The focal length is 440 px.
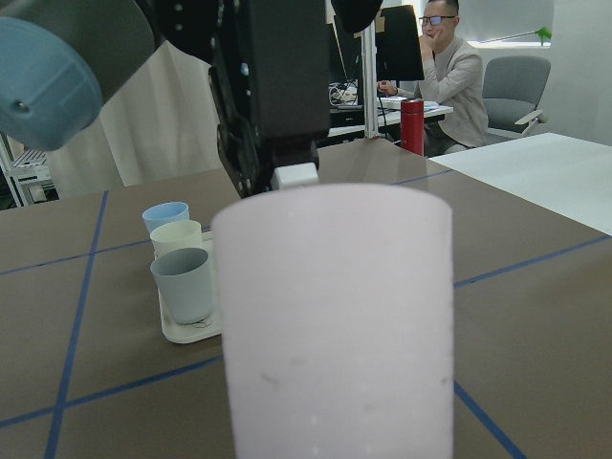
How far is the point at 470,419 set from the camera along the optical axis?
414 millimetres

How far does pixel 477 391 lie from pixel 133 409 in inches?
14.10

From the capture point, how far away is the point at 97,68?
0.878 ft

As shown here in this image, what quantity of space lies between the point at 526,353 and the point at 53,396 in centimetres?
53.2

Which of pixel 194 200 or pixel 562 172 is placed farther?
pixel 562 172

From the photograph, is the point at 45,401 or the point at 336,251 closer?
the point at 336,251

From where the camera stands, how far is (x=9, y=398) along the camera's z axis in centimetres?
50.6

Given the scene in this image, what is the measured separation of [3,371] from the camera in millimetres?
549

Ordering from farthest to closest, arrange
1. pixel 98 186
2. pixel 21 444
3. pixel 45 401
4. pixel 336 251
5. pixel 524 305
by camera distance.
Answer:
pixel 98 186
pixel 524 305
pixel 45 401
pixel 21 444
pixel 336 251

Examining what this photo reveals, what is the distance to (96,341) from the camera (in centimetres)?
58.5

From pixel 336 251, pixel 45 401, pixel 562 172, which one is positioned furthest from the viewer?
pixel 562 172

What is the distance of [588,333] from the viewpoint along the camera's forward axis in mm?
500

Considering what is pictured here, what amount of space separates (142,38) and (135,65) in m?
0.018

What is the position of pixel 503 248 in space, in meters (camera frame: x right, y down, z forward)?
(0.306, 0.032, 0.690)

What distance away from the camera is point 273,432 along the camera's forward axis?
0.125 m

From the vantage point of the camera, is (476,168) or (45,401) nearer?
(45,401)

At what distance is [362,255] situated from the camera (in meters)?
0.120

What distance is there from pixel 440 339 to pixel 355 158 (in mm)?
1100

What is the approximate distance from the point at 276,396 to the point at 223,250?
0.045 metres

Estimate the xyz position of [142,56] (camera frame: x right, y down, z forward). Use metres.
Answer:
(-0.109, -0.113, 0.292)

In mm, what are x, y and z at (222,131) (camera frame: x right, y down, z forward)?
(-48, -54, 249)

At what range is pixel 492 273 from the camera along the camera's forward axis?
633 mm

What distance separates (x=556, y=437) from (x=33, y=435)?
50.4cm
